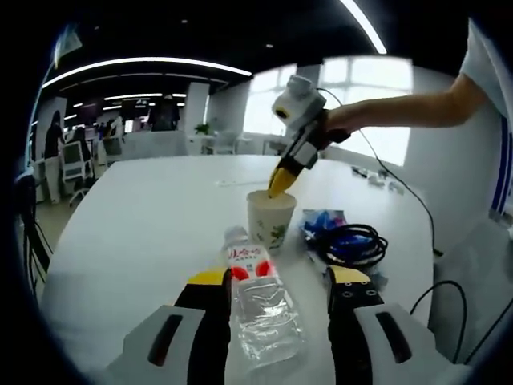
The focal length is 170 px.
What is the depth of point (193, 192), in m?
0.411
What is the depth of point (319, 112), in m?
0.233
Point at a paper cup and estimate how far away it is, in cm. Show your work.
Pixel: (269, 216)
Opposite edges: (248, 213), (287, 226)
Size in pixels = √((287 − 248)² + (226 − 213)²) = 41 px
Real size ≈ 5.7 cm
Depth = focal length × real size / size in pixels = 170 × 5.7 / 41 = 23.6 cm
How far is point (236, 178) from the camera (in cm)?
58.6
